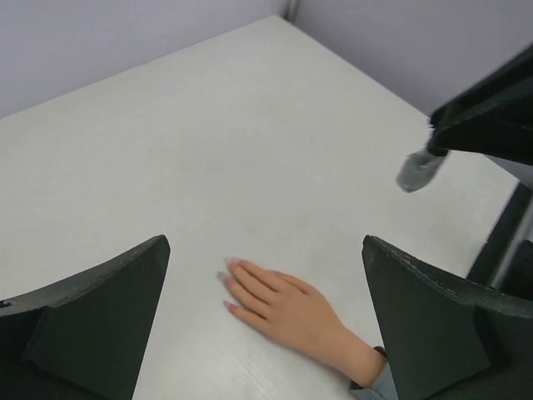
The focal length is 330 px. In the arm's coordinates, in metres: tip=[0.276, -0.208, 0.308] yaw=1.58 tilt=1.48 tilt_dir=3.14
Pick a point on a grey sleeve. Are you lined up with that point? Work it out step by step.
Grey sleeve: pixel (384, 379)
Spot straight below the gripper: (223, 356)
Error right in the picture: about 0.174 m
Error up in the picture: about -0.028 m
Picture right, in the arm's axes = (cos(yaw), sin(yaw)) = (cos(1.58), sin(1.58)) = (-0.009, 1.000)
Picture up, in the arm's axes = (-sin(yaw), cos(yaw)) = (-1.000, -0.009)
Move = error right * picture right + error up * picture up = 0.174 * (-0.009, 1.000) + (-0.028) * (-1.000, -0.009) = (0.026, 0.174) m
New position = tip + move = (0.276, -0.208) + (0.026, 0.174) = (0.302, -0.034) m
Distance to move = sqrt(0.026^2 + 0.174^2) = 0.176 m
Lined up (within 0.02 m)? 0.176 >= 0.02, so no
